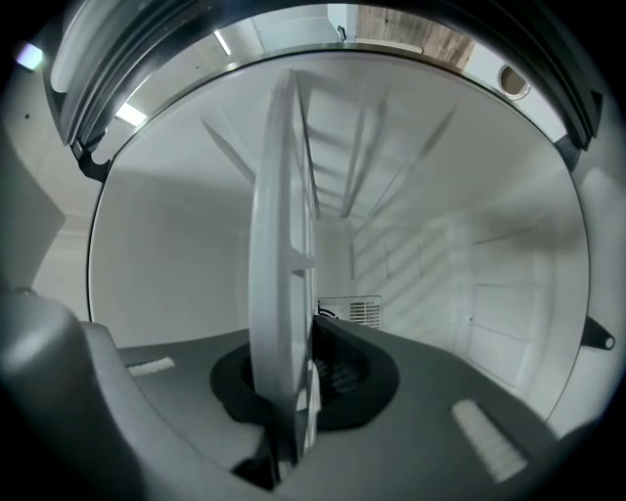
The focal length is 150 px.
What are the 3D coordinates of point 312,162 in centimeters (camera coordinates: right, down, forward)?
(0.0, -7.3, 11.8)

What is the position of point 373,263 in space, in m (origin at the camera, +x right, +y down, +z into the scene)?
(0.097, 0.026, 0.224)

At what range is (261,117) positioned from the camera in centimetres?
6.7

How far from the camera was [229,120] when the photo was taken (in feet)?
0.212

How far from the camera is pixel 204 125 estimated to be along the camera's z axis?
6.3cm

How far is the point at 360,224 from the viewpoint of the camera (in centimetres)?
22.9

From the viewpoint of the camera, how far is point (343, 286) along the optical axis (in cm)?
22.6

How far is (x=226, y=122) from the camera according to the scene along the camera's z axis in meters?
0.065

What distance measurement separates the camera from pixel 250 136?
7.9 cm

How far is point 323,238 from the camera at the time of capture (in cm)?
23.5

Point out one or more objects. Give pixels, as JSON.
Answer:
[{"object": "shelf", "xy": [285, 285]}]
